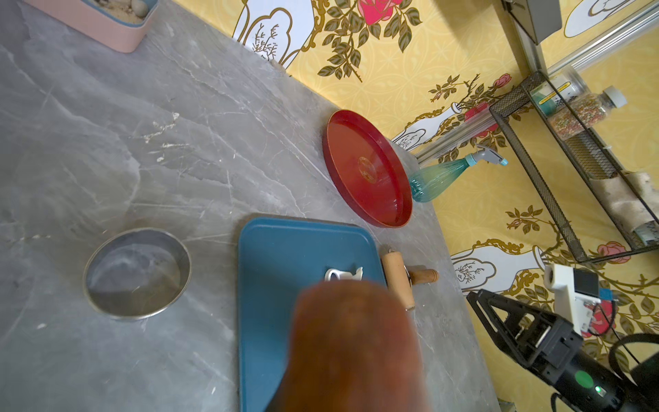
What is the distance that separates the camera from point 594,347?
517mm

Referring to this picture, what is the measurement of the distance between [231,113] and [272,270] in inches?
9.46

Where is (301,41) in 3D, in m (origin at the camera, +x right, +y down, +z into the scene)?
(-0.064, -0.319, 0.496)

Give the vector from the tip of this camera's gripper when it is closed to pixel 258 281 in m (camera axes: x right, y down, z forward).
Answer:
(-0.090, 0.044, 0.187)

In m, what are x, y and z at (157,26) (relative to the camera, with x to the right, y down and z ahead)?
(-0.258, -0.239, 0.338)

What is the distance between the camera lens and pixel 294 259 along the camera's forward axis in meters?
0.329

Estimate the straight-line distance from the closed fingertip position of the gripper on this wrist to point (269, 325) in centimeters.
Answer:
20.8

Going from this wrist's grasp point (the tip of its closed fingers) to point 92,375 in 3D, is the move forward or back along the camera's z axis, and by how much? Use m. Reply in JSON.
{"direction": "forward", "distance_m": 0.079}

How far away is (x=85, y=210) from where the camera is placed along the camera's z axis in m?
0.207

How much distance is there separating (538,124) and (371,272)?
0.676 metres

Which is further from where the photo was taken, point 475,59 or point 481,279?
point 481,279

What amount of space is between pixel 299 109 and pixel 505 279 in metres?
0.715

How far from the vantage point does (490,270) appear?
2.268 feet

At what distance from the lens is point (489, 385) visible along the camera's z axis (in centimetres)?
56.0

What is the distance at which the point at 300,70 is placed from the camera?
550mm

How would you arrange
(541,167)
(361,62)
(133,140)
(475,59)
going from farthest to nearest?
(541,167) → (475,59) → (361,62) → (133,140)

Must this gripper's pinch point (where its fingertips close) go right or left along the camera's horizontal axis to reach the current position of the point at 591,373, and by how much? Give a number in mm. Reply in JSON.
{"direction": "right", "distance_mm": 296}

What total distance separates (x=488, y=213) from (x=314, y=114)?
61.1 cm

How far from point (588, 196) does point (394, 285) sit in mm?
562

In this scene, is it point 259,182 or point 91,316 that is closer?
point 91,316

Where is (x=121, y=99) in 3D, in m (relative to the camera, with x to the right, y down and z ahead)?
(-0.244, -0.108, 0.266)

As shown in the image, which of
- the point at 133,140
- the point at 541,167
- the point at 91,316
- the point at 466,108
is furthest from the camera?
the point at 466,108

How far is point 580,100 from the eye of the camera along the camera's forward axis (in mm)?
523

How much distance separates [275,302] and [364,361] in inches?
9.30

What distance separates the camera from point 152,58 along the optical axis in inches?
12.31

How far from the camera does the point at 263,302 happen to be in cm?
27.6

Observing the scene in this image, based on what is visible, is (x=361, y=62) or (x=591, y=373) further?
(x=361, y=62)
